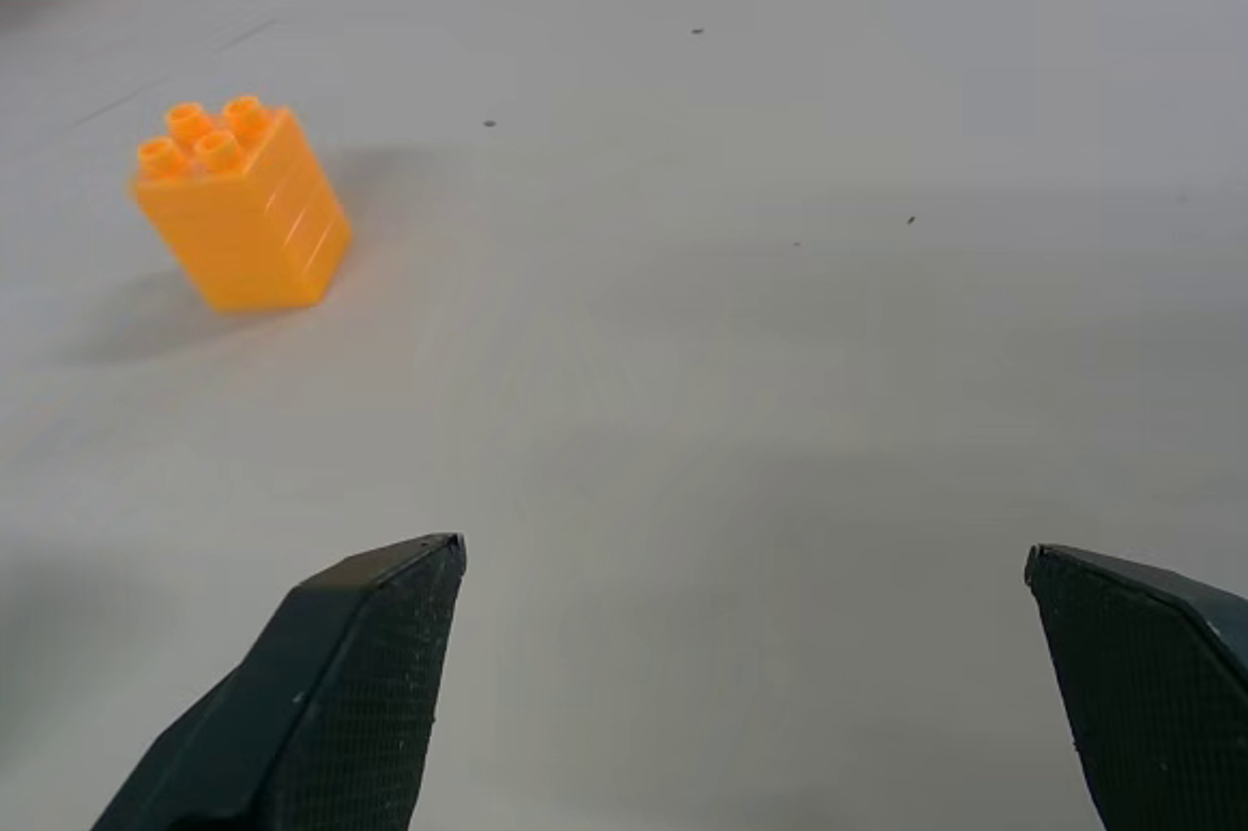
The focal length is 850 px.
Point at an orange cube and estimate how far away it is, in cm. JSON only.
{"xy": [237, 192], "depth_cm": 20.8}
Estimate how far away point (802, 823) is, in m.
0.117
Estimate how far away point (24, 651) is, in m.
0.167
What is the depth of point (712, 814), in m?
0.121
